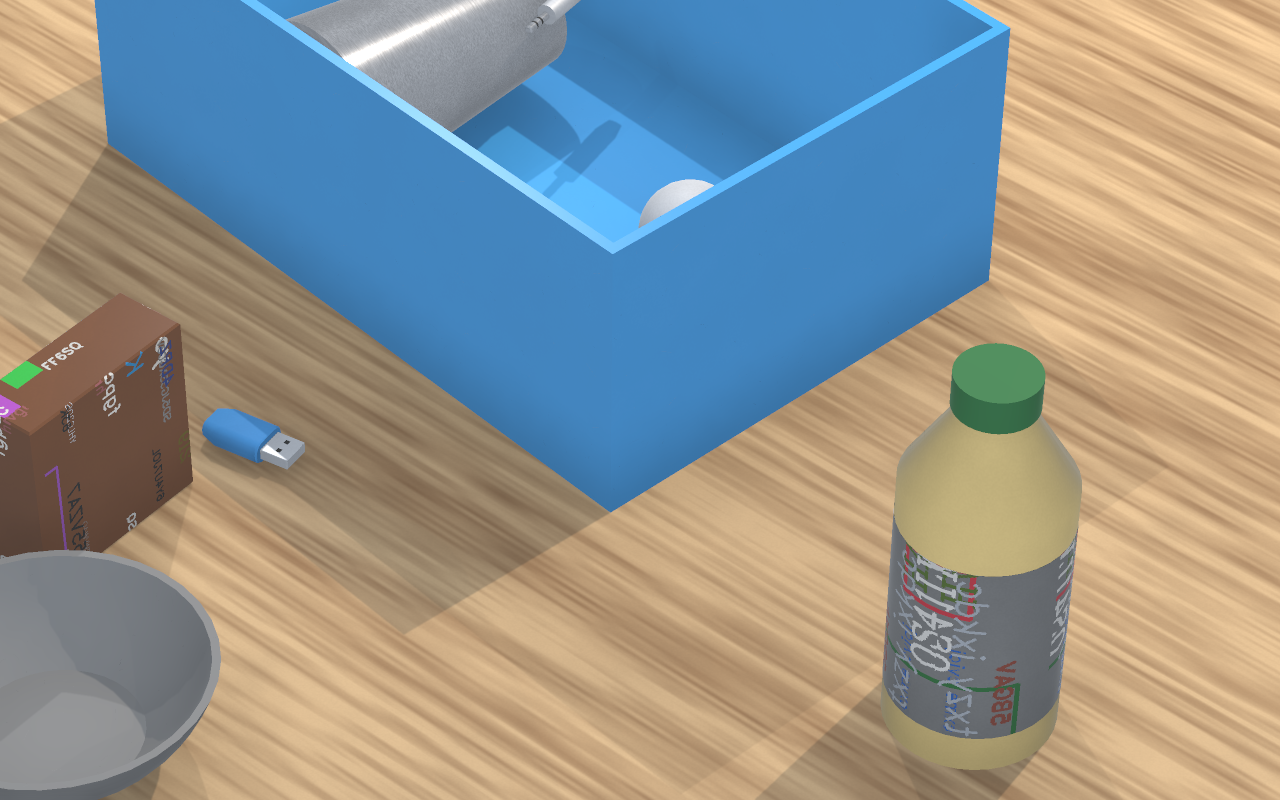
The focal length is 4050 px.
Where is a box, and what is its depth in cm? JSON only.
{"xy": [93, 432], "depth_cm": 141.7}
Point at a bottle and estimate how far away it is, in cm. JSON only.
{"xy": [981, 570], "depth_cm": 131.6}
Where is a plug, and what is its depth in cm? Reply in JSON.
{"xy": [251, 438], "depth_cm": 148.7}
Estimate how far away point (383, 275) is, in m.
1.519
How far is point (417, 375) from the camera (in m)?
1.530
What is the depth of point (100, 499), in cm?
143.7
